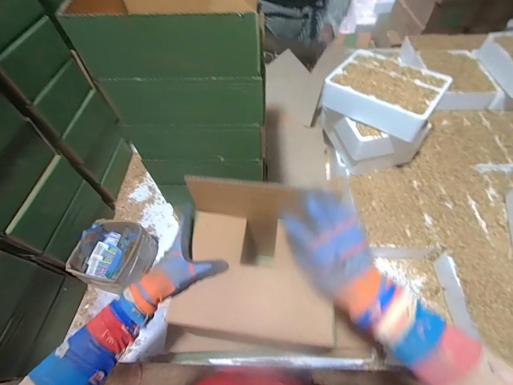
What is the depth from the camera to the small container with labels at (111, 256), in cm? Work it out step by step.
Opposite edges: (136, 222), (99, 288)
Actual size parallel to the image plane ≈ 18.0 cm
Apparent size = √((136 - 99)² + (288 - 222)²) = 76 px
Focal length ≈ 270 px
Depth = focal length · actual size / apparent size = 270 · 18.0 / 76 = 63.9 cm
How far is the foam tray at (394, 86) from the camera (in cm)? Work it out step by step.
Opposite edges: (333, 70), (433, 112)
Actual size parallel to the image plane ≈ 26.2 cm
Apparent size = √((433 - 333)² + (112 - 70)²) = 108 px
Depth = focal length · actual size / apparent size = 270 · 26.2 / 108 = 65.5 cm
